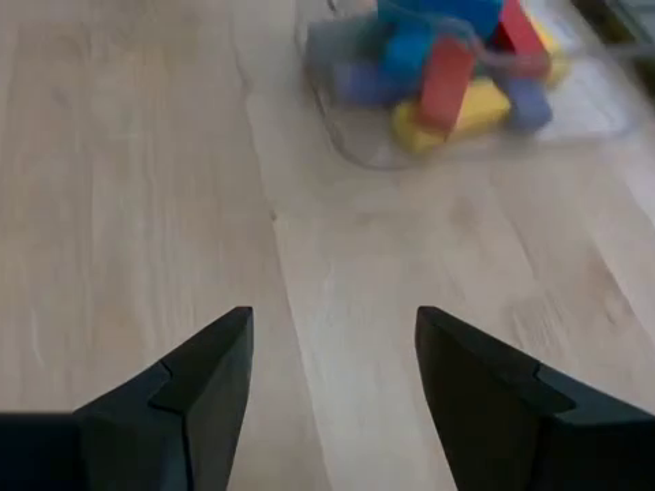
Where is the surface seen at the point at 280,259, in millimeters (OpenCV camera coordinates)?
(-25, 8, 230)

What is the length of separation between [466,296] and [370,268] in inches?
2.07

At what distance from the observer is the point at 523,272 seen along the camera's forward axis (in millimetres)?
253

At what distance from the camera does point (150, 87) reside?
0.272 m

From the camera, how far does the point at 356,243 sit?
243mm

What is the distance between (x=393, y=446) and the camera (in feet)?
0.645

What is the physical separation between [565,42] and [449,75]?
162 mm

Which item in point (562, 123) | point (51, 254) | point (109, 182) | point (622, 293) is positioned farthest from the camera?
point (562, 123)

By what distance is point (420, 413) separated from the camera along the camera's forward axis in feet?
0.675

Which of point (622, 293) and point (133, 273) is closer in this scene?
point (133, 273)

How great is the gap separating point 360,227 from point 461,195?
69 mm

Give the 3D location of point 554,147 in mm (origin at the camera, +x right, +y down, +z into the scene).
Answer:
(150, -65, 304)

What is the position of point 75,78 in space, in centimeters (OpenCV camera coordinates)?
(-15.9, -10.5, 26.6)

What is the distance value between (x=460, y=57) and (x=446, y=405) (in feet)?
0.817

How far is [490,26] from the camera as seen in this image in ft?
0.940

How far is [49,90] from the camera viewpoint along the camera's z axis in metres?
0.258

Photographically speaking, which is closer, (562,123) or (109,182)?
(109,182)

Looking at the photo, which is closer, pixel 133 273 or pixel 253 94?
pixel 133 273

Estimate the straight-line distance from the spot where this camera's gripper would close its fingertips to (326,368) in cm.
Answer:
10.6

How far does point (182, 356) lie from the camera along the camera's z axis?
75 millimetres

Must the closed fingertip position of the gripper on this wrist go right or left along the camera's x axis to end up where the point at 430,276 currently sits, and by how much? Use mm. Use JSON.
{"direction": "right", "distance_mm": 52}

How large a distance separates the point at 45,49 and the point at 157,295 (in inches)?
7.60

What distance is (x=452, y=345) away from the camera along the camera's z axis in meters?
0.087

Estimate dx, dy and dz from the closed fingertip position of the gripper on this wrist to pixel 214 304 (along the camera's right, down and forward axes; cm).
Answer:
(-5.8, 1.0, 10.3)

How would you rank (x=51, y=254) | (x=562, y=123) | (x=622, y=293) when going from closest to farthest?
(x=51, y=254) → (x=622, y=293) → (x=562, y=123)

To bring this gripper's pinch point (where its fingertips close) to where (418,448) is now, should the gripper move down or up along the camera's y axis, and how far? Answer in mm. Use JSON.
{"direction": "down", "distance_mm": 71}

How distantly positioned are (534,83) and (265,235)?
0.208m
